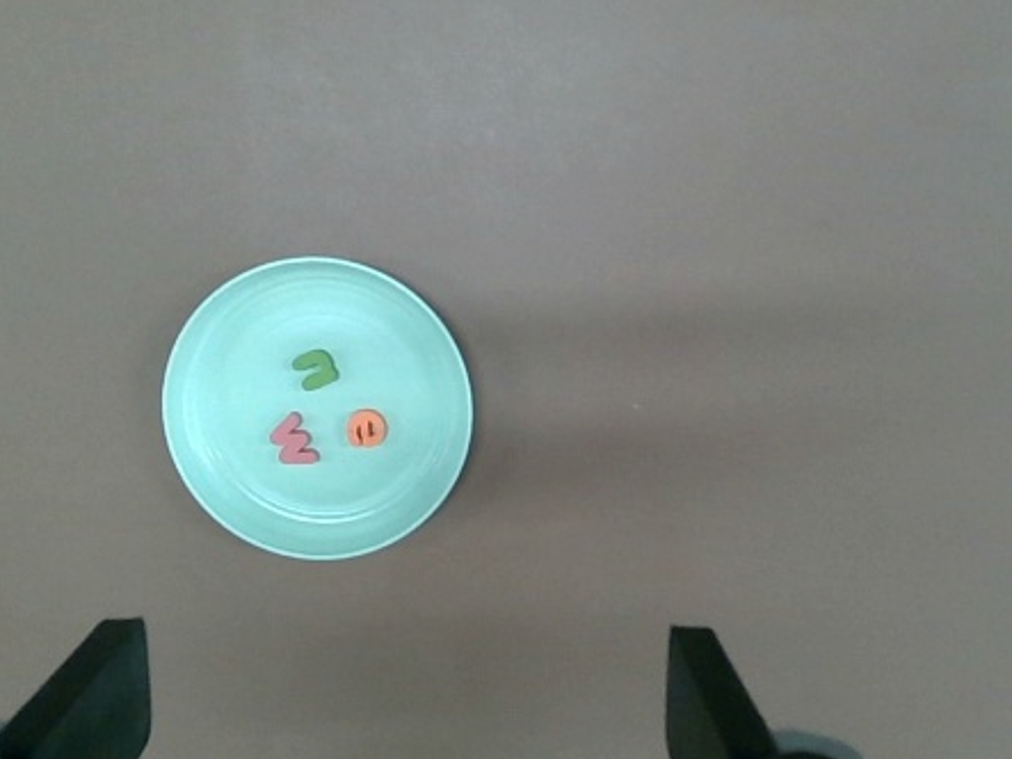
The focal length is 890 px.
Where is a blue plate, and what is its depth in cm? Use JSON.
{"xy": [318, 398], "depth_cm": 58.0}
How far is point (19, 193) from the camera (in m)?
0.572
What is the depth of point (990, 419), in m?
0.572
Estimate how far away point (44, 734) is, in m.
0.114
